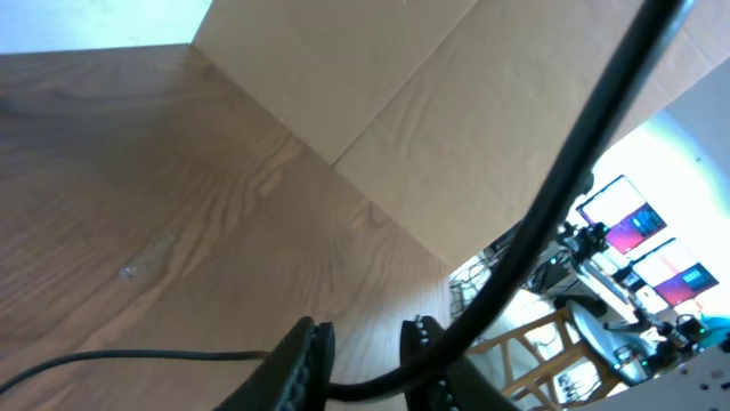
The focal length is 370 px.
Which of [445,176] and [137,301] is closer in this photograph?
[137,301]

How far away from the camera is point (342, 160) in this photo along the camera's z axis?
86.9cm

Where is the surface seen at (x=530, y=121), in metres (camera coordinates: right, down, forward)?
(0.337, -0.174, 0.764)

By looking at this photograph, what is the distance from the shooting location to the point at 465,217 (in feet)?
2.90

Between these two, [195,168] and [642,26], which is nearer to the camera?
[642,26]

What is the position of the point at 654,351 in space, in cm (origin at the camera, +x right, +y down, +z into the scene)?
(139.9, 70.8, 179.1)

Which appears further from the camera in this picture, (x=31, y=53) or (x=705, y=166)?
(x=705, y=166)

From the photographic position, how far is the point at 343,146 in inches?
33.65

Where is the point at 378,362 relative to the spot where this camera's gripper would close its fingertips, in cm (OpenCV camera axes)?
(1.6, 19.8, 45.3)

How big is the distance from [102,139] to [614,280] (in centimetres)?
278.8

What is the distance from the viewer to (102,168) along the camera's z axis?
44.6 centimetres

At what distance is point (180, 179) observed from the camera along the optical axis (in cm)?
52.1

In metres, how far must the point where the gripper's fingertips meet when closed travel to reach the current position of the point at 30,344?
0.34

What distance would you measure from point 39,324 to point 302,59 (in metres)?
0.64

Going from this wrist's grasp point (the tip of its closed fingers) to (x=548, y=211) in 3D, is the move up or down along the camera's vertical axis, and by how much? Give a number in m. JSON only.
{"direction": "up", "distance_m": 0.033}

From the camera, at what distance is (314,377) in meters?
0.08

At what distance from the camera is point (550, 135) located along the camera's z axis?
2.528 feet

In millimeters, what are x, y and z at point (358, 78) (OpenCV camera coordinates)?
(-19, -269, 781)

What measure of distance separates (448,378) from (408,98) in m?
0.77

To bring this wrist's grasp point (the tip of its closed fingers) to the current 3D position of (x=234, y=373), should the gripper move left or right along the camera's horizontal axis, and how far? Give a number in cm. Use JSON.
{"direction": "left", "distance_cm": 14.0}

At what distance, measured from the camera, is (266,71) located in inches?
31.74

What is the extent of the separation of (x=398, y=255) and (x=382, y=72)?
0.39 meters

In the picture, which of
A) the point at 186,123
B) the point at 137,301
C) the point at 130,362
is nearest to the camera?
the point at 130,362

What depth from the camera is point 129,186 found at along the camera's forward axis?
0.46 metres

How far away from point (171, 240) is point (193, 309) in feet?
0.31

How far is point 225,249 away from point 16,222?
21.0 centimetres

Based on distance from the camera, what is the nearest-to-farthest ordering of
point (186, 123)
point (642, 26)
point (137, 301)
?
1. point (642, 26)
2. point (137, 301)
3. point (186, 123)
